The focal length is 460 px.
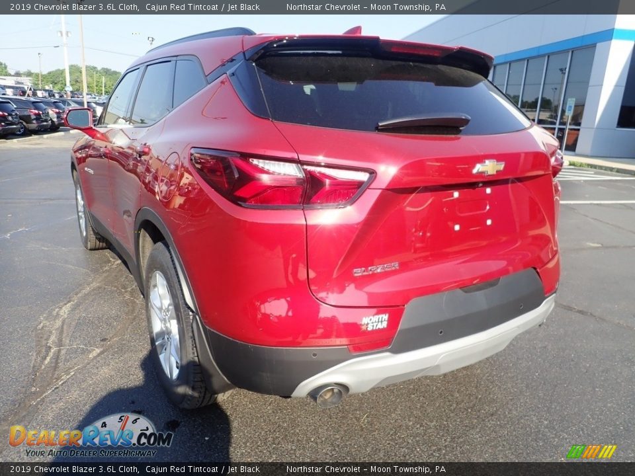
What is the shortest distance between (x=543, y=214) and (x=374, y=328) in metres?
1.11

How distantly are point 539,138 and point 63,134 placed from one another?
27.9 meters

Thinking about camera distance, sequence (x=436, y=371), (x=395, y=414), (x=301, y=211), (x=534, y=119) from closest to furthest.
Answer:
(x=301, y=211) < (x=436, y=371) < (x=395, y=414) < (x=534, y=119)

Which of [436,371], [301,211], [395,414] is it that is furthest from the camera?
[395,414]

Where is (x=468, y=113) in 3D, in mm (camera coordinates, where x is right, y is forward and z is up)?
(698, 2141, 576)

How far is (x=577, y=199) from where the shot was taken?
9016mm

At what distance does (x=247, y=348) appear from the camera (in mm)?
1776

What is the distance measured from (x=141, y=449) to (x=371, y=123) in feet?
5.92

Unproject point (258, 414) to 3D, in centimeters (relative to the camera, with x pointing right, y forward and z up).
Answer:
(-30, 237, -91)

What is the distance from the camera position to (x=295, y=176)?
1.68 meters

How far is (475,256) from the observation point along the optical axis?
2.02m

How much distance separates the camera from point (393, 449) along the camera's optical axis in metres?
2.17

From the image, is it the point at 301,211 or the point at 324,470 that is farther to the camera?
the point at 324,470

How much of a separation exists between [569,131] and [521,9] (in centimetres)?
712

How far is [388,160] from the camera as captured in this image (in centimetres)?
172

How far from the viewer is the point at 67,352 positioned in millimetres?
2914

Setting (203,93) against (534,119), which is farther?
(534,119)

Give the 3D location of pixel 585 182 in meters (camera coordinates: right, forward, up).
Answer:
(6.82, 11.81, 1.43)

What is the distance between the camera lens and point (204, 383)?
2.15 m

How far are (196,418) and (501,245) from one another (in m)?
1.71

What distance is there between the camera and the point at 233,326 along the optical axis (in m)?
1.80

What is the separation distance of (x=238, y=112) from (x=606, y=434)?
233cm

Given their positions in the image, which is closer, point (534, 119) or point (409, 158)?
point (409, 158)
